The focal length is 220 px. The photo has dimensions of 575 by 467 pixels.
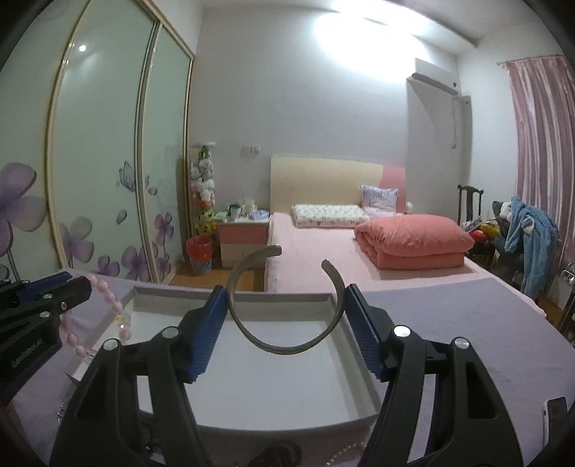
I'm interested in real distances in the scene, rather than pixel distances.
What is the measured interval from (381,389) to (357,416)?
0.145 ft

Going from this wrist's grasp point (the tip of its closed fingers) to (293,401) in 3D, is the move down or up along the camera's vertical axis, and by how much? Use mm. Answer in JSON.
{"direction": "down", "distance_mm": 133}

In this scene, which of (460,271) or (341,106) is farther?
(341,106)

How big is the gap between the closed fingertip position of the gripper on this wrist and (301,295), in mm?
196

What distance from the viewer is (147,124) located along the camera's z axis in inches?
47.97

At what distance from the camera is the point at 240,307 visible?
0.306 m

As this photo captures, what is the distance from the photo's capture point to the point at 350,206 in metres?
2.108

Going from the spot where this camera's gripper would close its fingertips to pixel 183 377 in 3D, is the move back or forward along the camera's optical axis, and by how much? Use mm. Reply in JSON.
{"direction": "back", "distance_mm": 73}

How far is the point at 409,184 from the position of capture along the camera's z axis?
2201mm

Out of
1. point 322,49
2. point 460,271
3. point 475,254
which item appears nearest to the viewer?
point 460,271

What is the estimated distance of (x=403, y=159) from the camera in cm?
212.3

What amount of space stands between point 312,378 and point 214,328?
175 millimetres

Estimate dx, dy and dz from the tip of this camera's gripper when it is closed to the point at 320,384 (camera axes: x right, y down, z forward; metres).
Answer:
(0.035, 0.127, 0.068)

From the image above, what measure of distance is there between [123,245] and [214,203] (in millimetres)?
1150

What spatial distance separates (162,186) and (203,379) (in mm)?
1773

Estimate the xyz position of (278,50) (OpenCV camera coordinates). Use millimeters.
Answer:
(-84, -1947, 1734)

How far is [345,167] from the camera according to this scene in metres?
2.071

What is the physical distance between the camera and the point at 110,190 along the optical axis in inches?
37.79

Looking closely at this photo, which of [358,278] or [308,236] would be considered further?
[308,236]

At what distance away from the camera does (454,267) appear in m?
1.073

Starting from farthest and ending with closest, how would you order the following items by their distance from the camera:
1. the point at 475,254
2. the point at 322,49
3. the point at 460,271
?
1. the point at 322,49
2. the point at 475,254
3. the point at 460,271

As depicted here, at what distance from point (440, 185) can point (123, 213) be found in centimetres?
318.3

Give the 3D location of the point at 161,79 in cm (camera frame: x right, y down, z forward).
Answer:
(-100.4, -124.0, 122.5)

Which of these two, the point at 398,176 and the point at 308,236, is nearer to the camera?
the point at 308,236

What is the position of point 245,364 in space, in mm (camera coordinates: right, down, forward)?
(-48, 153, 225)

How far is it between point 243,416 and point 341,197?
7.000 ft

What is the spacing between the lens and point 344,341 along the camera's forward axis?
24.3 centimetres
